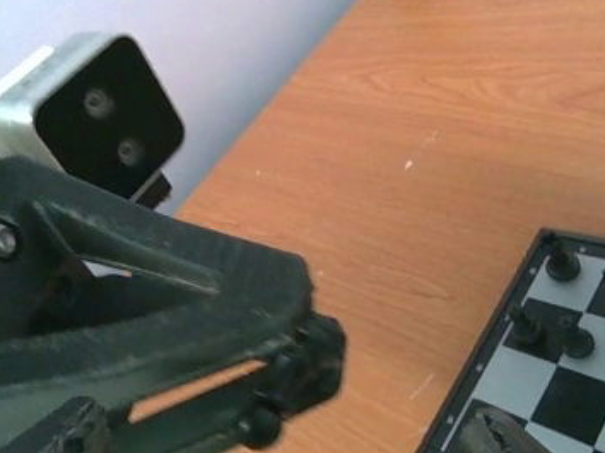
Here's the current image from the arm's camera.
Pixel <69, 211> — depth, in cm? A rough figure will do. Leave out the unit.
13
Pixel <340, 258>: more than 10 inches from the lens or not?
yes
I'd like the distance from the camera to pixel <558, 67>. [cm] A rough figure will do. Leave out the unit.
49
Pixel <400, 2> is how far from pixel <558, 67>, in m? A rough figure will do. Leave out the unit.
0.23
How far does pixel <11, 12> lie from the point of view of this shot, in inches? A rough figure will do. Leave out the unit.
22
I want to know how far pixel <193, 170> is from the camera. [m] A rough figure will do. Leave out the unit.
0.71
